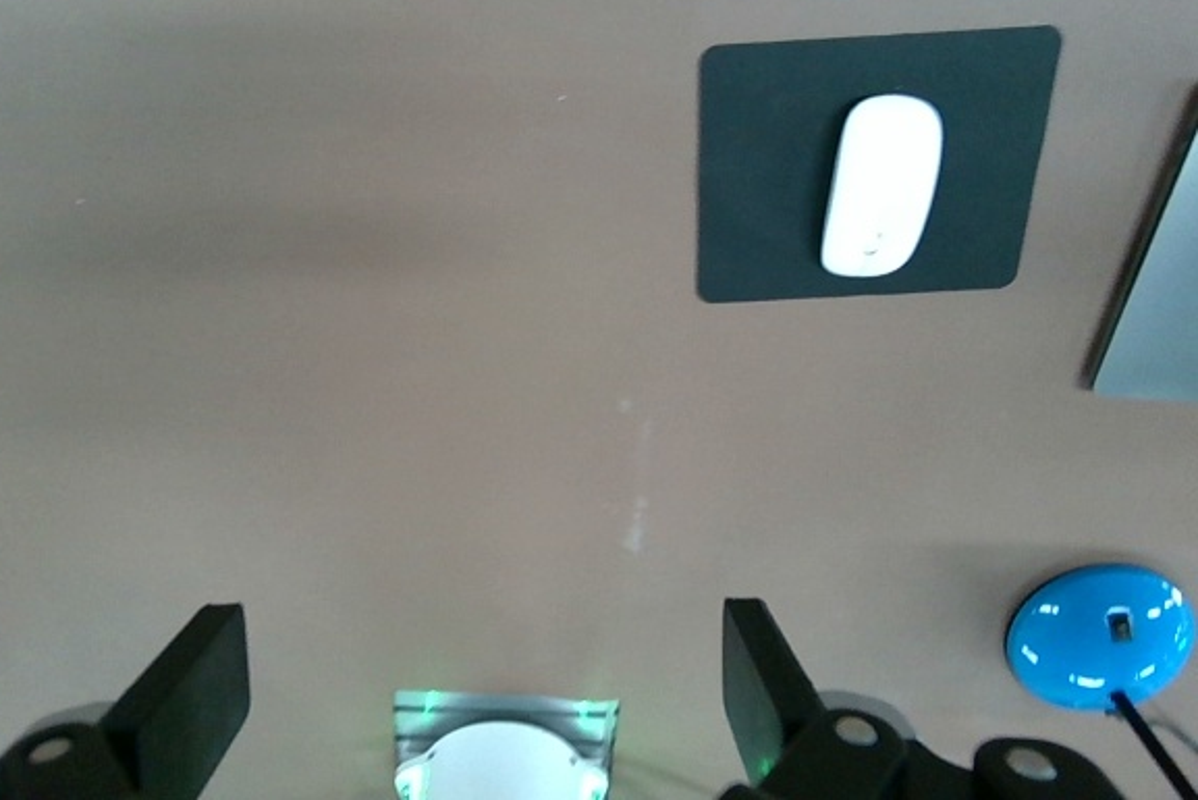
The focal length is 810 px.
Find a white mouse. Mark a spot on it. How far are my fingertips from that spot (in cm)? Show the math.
Where the fingertips would meet: pixel (489, 614), depth ≈ 16.4 cm
White mouse: pixel (887, 171), depth ≈ 47.0 cm
Ahead = object depth − fingertip depth = 47.0 − 16.4 = 30.6 cm
Right of the fingertips ≈ 21.4 cm
Down from the fingertips ≈ -14.4 cm
Straight-line distance = √(ahead² + right² + down²) = √(30.6² + 21.4² + (-14.4)²) = 40.0 cm
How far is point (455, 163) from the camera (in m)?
0.492
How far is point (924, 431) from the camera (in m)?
0.568
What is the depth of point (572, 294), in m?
0.527
